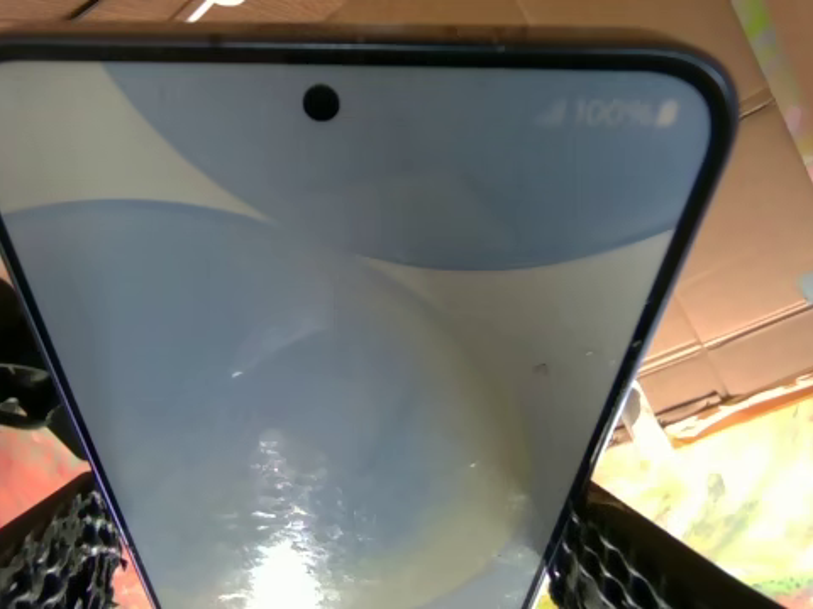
### How far is the fingertip position from the phone?
About 0.052 m.

